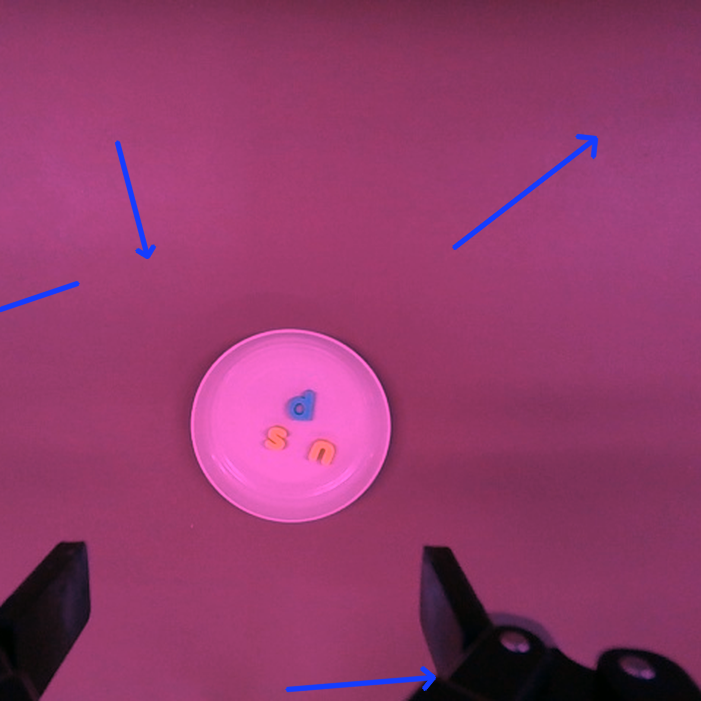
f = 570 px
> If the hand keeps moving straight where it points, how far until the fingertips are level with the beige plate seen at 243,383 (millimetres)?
~410 mm.
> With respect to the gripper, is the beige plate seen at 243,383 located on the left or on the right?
Left.
